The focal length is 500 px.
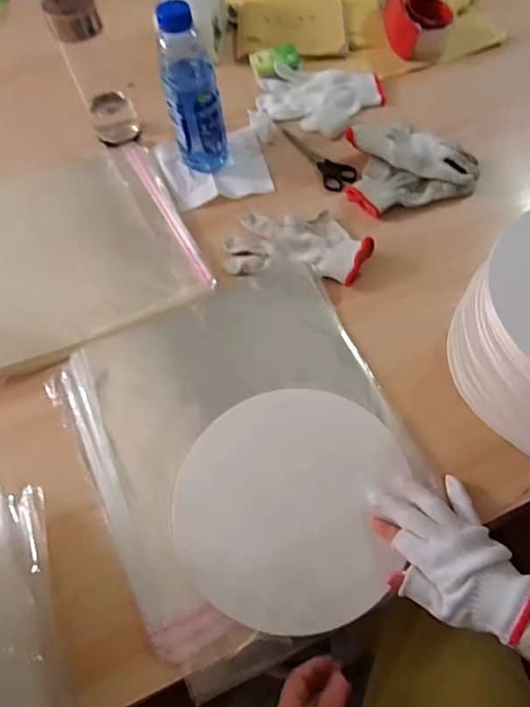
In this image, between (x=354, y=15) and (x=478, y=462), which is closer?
(x=478, y=462)

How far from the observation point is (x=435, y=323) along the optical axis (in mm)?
576

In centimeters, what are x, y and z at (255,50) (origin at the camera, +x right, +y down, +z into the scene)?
(-1.3, -49.5, 85.8)

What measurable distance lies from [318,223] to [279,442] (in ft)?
1.018

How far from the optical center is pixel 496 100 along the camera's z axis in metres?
0.805

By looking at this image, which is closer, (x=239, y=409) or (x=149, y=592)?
(x=149, y=592)

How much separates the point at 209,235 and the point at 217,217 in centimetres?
3.3

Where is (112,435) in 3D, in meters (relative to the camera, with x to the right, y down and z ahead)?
(-0.163, 0.090, 0.558)

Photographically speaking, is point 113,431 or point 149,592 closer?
point 149,592

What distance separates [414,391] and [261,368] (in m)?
0.176

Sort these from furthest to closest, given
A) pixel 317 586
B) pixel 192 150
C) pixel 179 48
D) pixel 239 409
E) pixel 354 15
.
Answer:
pixel 354 15 → pixel 192 150 → pixel 179 48 → pixel 239 409 → pixel 317 586

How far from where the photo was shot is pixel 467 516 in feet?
1.538

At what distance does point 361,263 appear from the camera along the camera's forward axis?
628 mm

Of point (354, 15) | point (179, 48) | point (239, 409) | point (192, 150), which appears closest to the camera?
point (239, 409)

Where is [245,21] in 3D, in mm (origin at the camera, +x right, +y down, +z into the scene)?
(-30, -581, 921)

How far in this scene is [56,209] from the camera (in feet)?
2.549

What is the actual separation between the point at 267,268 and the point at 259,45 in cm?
44.7

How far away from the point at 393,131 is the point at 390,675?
69.3cm

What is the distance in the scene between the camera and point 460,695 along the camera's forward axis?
455 mm

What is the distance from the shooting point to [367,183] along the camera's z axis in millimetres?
707

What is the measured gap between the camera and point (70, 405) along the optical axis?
1.926 ft

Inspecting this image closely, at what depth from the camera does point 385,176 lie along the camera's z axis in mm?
712

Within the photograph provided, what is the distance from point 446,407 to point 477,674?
0.266 meters
